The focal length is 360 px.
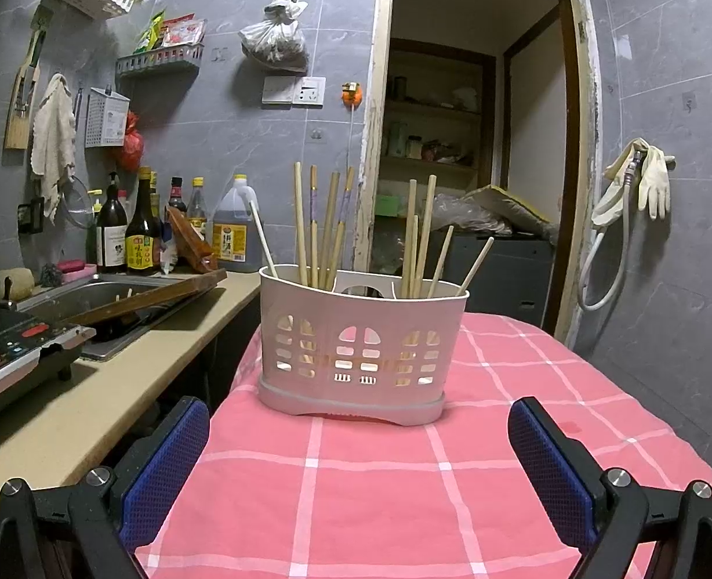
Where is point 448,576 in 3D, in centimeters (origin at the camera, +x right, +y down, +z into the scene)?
(5.4, 16.5, 15.1)

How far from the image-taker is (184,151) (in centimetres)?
89.4

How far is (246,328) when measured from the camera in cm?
100.5

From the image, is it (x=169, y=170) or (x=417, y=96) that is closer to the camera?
(x=169, y=170)

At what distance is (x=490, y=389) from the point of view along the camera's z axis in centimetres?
39.0

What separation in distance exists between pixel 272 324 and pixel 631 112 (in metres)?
1.261

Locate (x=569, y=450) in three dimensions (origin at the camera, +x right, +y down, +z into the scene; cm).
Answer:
(5.6, 4.1, 7.3)

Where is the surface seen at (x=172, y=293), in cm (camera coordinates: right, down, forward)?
(-25.2, 0.5, 44.4)

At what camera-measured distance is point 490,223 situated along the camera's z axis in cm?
143.6

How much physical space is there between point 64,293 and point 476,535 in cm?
82.1

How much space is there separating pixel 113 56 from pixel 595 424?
1326 millimetres

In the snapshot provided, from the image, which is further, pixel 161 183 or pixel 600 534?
pixel 161 183

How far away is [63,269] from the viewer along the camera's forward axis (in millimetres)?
649

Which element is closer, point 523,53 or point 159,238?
point 159,238

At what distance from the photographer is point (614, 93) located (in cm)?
84.0

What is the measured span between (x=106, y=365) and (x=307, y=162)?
0.741 metres

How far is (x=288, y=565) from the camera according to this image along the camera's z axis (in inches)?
6.04

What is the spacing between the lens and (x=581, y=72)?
2.875 feet

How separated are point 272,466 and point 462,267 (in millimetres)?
1233

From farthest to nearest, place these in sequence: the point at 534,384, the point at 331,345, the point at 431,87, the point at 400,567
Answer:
the point at 431,87
the point at 534,384
the point at 331,345
the point at 400,567

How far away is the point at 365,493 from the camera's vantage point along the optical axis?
0.224m

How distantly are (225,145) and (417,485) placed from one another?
3.129 ft

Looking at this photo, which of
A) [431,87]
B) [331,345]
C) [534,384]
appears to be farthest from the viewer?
[431,87]
